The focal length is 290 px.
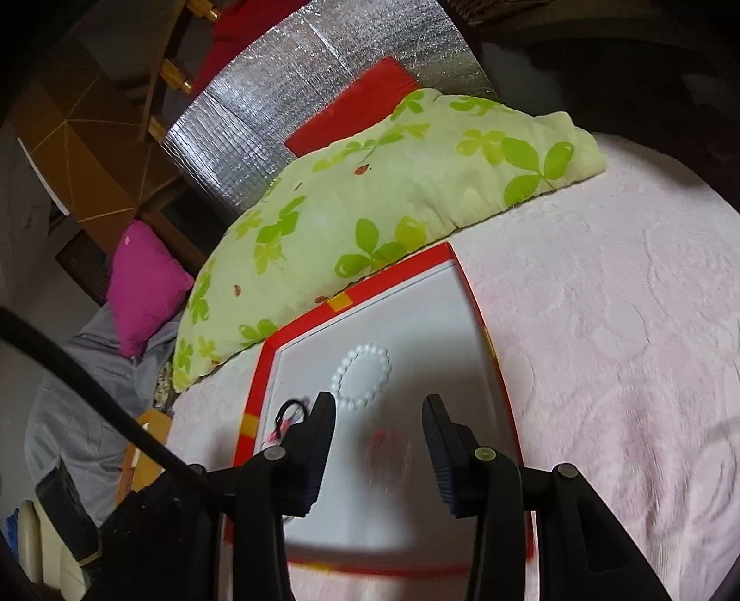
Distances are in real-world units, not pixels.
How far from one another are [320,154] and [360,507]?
591 millimetres

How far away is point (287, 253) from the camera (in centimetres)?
35.7

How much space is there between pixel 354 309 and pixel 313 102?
0.725 metres

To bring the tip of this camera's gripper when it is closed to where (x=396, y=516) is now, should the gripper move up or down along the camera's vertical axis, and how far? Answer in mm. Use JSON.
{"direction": "down", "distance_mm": 95}

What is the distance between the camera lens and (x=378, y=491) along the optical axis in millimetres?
182

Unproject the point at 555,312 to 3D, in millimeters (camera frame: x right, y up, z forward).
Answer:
(142, 11, 192)

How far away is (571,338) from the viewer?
17.3 centimetres

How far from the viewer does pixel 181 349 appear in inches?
20.71

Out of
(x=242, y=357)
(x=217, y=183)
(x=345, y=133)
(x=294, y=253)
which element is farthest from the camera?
(x=217, y=183)

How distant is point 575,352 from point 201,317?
1.794ft

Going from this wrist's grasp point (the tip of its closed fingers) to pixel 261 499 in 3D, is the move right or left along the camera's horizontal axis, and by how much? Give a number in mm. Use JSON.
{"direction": "left", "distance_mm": 30}

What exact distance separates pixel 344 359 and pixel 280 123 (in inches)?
31.87

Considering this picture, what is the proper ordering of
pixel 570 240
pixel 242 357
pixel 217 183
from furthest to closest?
pixel 217 183 → pixel 242 357 → pixel 570 240

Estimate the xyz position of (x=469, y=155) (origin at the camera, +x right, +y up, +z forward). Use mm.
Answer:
(103, 187, 259)

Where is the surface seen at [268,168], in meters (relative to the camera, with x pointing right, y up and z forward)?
(-0.358, 0.528, 0.800)

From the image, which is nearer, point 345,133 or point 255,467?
point 255,467

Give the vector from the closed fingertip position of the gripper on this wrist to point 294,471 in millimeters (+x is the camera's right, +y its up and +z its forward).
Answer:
(-25, -8, -54)

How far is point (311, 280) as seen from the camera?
35.7 cm

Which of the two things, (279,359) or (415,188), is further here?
(279,359)

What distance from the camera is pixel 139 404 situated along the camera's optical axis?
0.609m

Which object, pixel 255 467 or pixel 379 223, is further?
pixel 379 223

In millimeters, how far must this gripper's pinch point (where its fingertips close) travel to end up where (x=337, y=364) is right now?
165

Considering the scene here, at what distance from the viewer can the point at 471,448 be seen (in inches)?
3.18

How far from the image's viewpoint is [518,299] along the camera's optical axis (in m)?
0.219

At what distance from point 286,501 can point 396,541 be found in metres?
0.132

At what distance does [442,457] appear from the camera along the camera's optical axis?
0.083 metres

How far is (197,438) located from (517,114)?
70.7 centimetres
